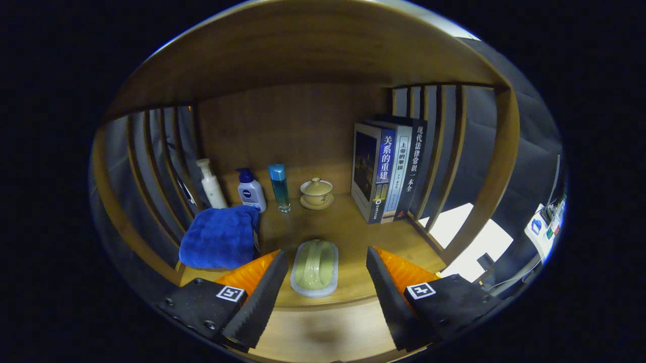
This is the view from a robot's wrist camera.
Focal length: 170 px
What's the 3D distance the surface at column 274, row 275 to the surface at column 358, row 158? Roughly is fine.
371 millimetres
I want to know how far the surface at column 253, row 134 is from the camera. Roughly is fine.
380 millimetres
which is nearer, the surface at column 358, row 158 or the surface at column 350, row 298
the surface at column 350, row 298
